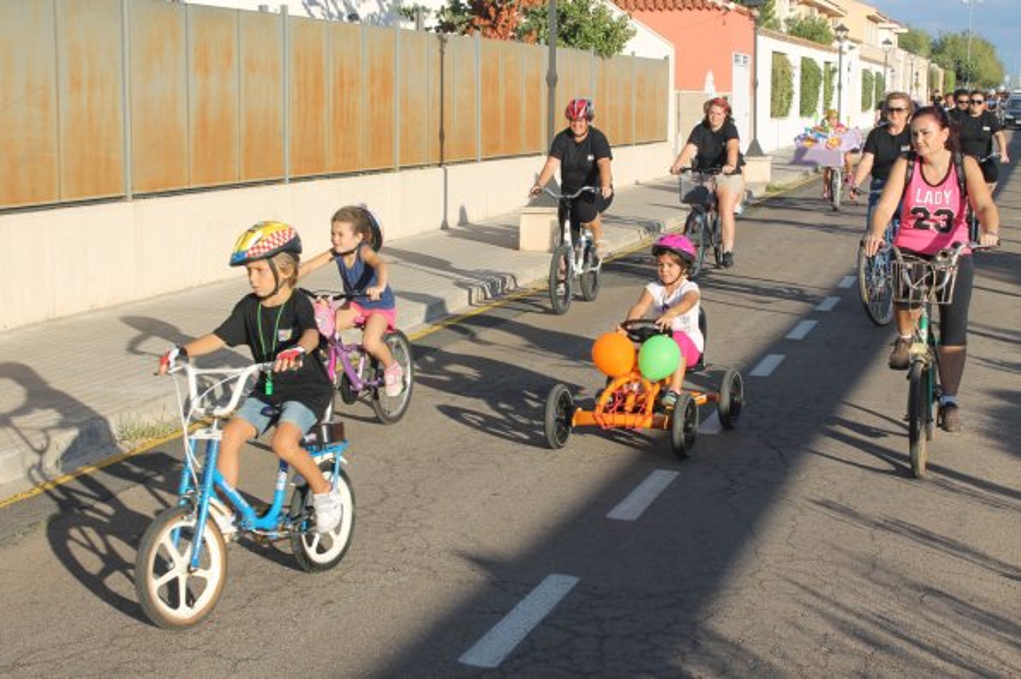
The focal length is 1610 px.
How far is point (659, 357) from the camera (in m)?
9.148
